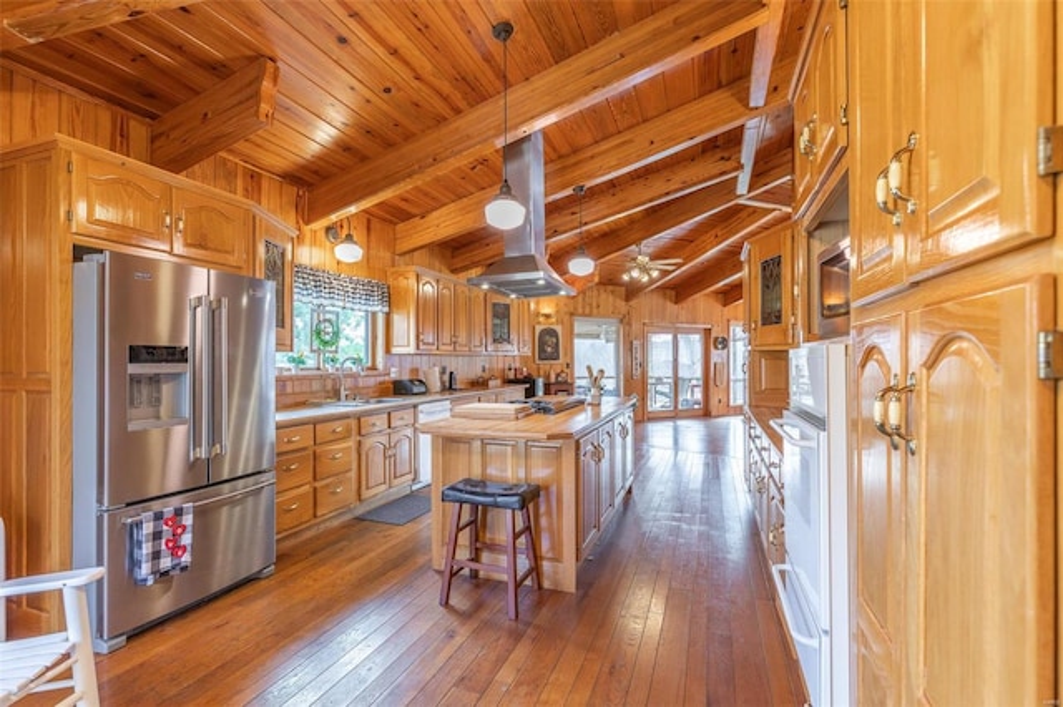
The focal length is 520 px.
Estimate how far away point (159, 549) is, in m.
2.373
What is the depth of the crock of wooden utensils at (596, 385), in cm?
408.6
